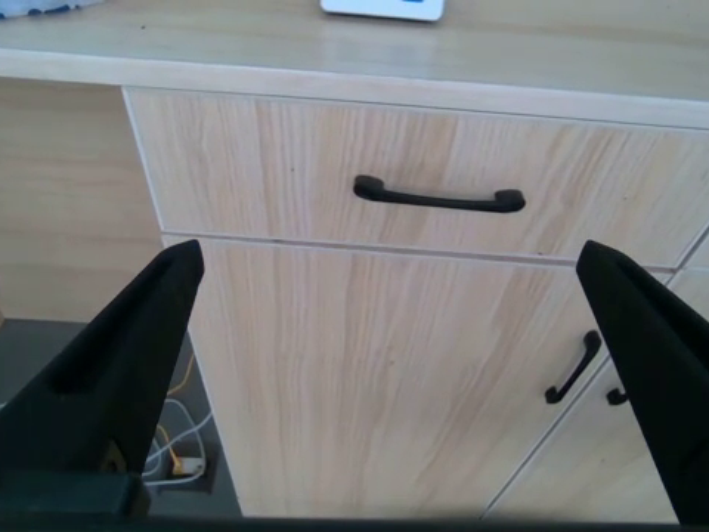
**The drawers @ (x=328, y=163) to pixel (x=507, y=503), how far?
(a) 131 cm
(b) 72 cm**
b

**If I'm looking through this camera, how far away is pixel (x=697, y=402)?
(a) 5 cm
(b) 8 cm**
b

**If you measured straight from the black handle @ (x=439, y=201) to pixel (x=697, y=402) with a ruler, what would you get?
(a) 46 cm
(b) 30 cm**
b

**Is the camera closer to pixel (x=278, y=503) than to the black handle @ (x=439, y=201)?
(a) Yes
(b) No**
b

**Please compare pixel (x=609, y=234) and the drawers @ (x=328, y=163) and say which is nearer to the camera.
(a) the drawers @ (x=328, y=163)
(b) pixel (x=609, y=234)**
a

